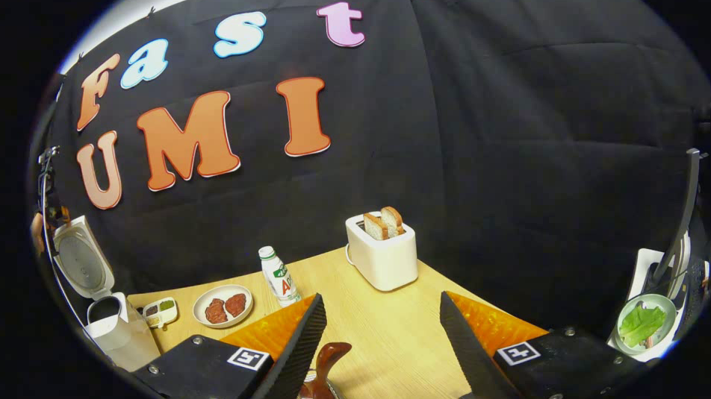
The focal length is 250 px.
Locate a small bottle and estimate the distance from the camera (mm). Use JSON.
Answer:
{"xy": [278, 276], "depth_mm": 512}

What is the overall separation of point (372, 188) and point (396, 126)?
28.8cm

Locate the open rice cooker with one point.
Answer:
(110, 325)

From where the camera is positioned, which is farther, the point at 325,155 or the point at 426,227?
the point at 426,227

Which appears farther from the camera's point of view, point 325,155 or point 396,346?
point 325,155

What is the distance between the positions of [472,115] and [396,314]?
75.6 centimetres

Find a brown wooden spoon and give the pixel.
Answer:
(327, 362)

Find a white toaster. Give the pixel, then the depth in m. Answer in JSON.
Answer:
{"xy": [382, 250], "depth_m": 0.498}

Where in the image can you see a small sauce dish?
(160, 310)

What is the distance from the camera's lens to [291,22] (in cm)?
64.5

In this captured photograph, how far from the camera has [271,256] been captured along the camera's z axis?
50.7 cm

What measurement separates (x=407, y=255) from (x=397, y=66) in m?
0.811

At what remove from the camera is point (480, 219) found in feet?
2.643

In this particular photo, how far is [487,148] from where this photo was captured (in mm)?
720

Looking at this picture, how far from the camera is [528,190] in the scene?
0.614 meters

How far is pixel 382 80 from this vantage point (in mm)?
829

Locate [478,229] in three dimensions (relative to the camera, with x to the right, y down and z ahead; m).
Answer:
(0.463, 0.133, 0.821)

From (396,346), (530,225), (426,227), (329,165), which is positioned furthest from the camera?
(426,227)

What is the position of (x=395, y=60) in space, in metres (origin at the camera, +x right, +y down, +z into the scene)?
(0.148, -0.635, 0.808)

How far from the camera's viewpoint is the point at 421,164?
94.8 centimetres

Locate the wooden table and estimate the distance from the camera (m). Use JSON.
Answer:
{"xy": [413, 366], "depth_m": 0.316}

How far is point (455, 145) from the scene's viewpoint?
0.842 m

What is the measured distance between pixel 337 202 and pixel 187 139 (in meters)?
0.594
